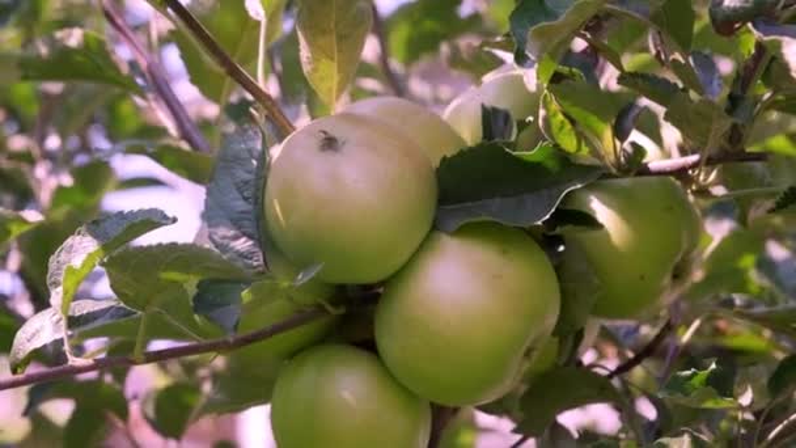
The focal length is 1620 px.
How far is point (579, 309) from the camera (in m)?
0.645
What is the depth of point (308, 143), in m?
0.614
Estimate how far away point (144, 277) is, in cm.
59.4
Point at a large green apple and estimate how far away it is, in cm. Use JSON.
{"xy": [466, 313], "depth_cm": 60.2}
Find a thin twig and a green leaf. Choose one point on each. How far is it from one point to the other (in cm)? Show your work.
Thin twig: at (697, 163), depth ≈ 64.9 cm
Green leaf: at (506, 185), depth ≈ 62.0 cm
Offset in the image plane ≈ 7.9 cm
Depth offset = 64.9 − 62.0 = 2.9 cm
Total distance = √(offset in the image plane² + depth offset²) = √(7.9² + 2.9²) = 8.4 cm
